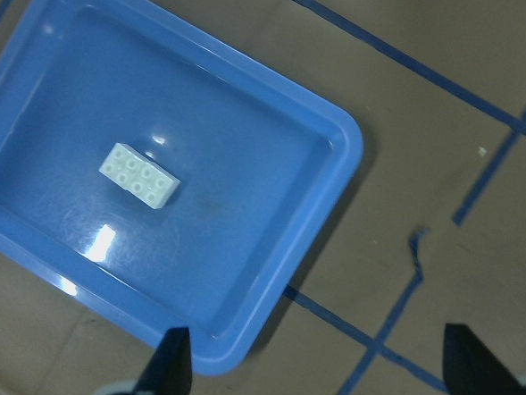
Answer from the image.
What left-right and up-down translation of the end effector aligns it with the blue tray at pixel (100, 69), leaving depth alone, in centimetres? left by 19.2, then up by 14.8
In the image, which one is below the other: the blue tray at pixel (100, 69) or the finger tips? the finger tips
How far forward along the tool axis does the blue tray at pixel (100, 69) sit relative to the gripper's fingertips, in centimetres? 25.8
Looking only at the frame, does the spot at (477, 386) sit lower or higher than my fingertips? lower
